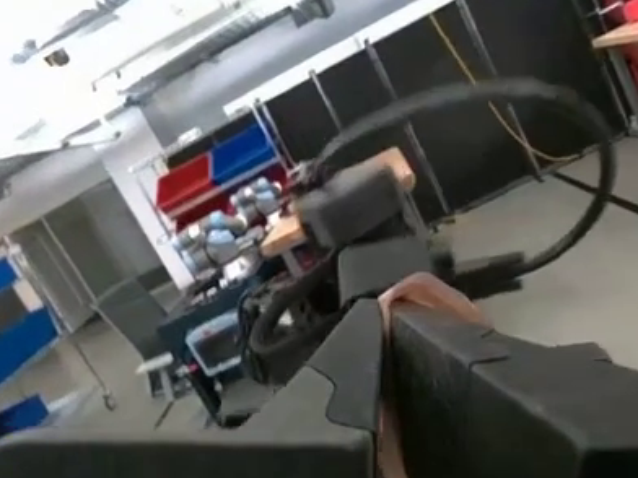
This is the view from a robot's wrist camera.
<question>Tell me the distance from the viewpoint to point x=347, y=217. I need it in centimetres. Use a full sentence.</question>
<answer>Point x=347, y=217 appears at a camera distance of 30.2 cm.</answer>
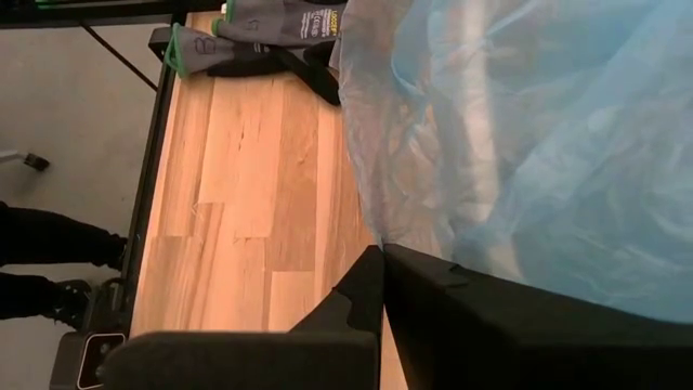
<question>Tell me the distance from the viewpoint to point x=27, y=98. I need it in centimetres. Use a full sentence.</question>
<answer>Point x=27, y=98 appears at a camera distance of 147.3 cm.</answer>
